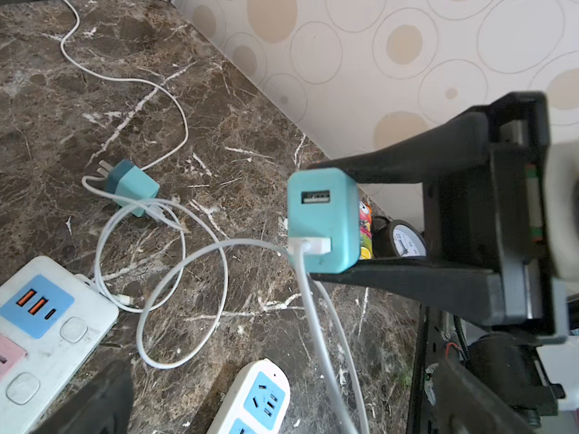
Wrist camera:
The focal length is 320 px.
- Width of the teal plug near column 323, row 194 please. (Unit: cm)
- 2.9 cm
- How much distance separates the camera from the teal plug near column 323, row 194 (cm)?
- 12.8 cm
